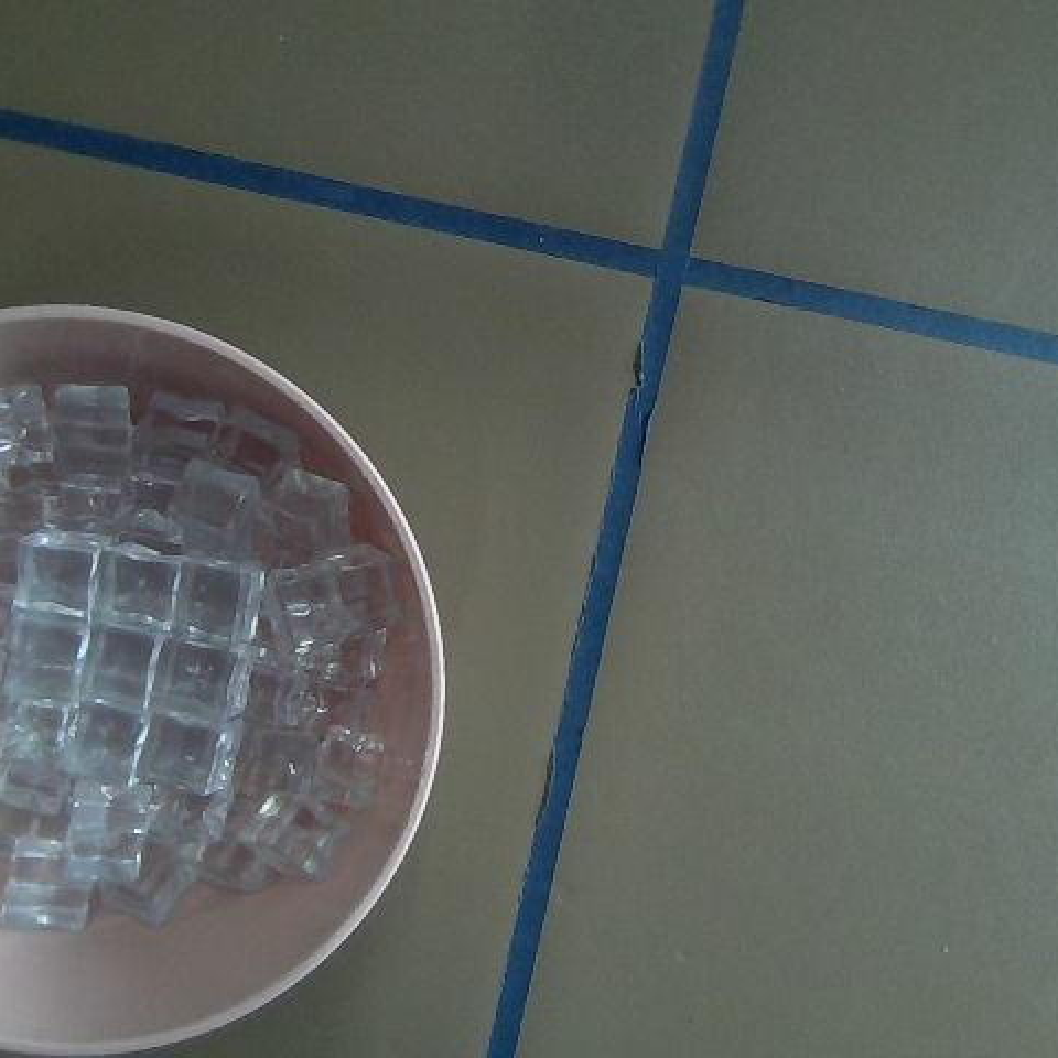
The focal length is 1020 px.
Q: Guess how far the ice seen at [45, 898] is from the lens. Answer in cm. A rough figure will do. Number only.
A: 32
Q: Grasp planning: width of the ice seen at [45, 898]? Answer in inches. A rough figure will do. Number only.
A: 1
